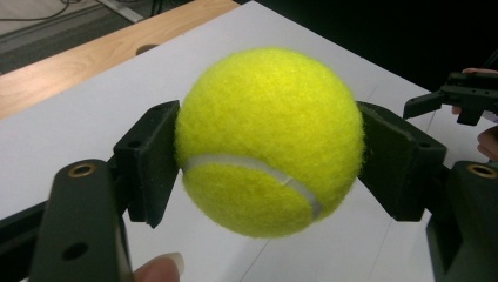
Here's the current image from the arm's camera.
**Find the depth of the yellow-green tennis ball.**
6.0 centimeters

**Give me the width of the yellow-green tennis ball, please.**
5.4 centimeters

